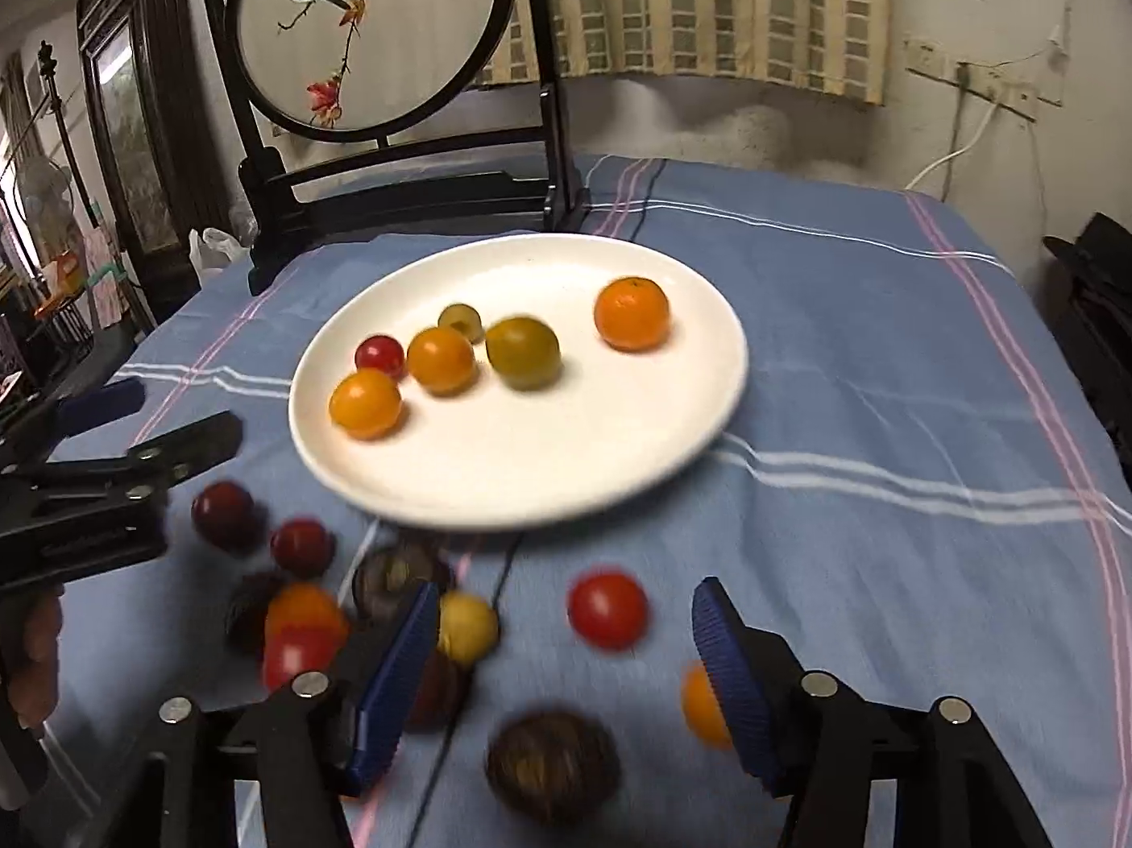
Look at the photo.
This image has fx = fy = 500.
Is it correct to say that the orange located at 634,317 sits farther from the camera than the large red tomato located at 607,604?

yes

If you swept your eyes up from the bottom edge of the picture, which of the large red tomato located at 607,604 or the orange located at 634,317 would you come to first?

the large red tomato

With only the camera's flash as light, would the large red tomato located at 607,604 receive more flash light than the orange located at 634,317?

yes

